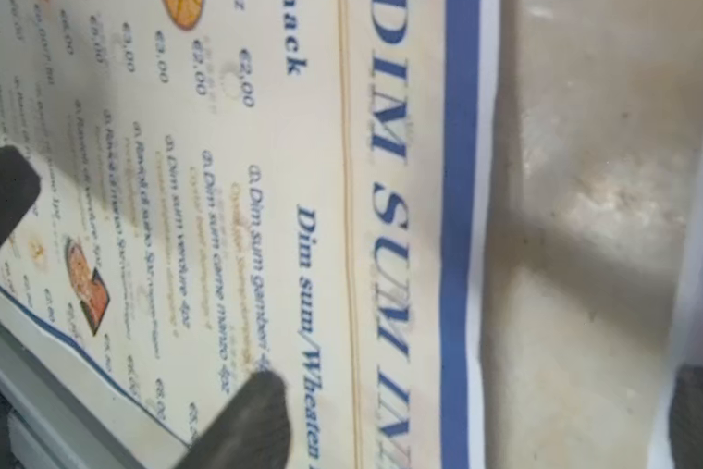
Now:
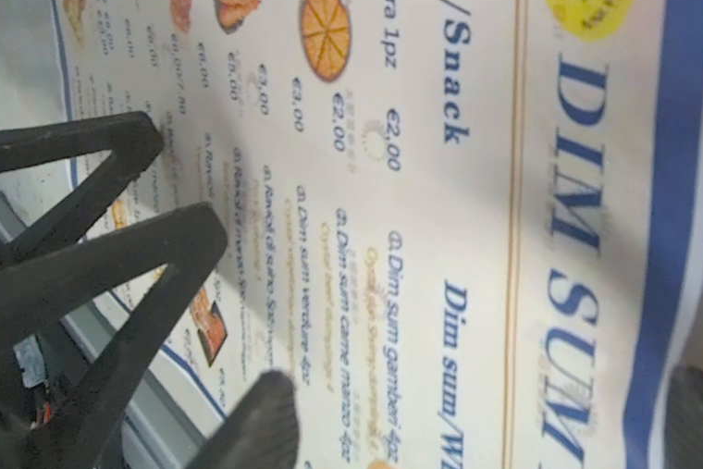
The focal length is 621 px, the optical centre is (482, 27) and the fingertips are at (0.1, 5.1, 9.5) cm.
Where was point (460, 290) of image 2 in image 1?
[309, 213]
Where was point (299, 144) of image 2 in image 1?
[164, 95]
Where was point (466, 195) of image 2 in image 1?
[308, 122]
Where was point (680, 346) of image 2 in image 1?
[481, 232]
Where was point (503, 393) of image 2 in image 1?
[348, 304]
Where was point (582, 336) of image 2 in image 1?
[398, 241]
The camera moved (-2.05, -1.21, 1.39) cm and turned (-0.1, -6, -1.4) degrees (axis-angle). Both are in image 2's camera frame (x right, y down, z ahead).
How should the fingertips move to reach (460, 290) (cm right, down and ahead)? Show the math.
Same point in image 1: (309, 213)
Lens distortion: small
Corrected for the turn = (309, 213) rotated by (0.1, 6, 1.4) degrees = (373, 204)
Disparity in x = 373 - 460 = -87 px
Pixels from centre = 373 - 482 = -109 px
Depth = (focal length × move right - pixels from centre × move ahead) / disparity = (621 × (-2.05) - (-109) × 1.39) / (-87) = (-1273.05 - (-151.51)) / (-87) = -1121.54 / (-87) = 12.9 cm
Right of the camera ≈ -0.5 cm
Down from the camera ≈ 5.1 cm
From the fingertips = (right, down, depth) - fingertips = (-0.5, 5.1, 12.9) - (0.1, 5.1, 9.5) = (-0.6, 0.0, 3.4) cm
Would closing now pinch that exact spot? no
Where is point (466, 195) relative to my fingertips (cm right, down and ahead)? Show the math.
Same point in image 1: (308, 122)
Lens distortion: small
Corrected for the turn = (308, 122) rotated by (0.1, 6, 1.4) degrees = (374, 115)
Disparity in x = 374 - 466 = -92 px
Pixels from centre = 374 - 482 = -108 px
Depth = (focal length × move right - pixels from centre × move ahead) / disparity = (621 × (-2.05) - (-108) × 1.39) / (-92) = (-1273.05 - (-150.12)) / (-92) = -1122.93 / (-92) = 12.2 cm
Right of the camera ≈ -0.3 cm
Down from the camera ≈ 3.1 cm
From the fingertips = (right, down, depth) - fingertips = (-0.3, 3.1, 12.2) - (0.1, 5.1, 9.5) = (-0.4, -2.0, 2.7) cm
Would closing now pinch that exact spot? no
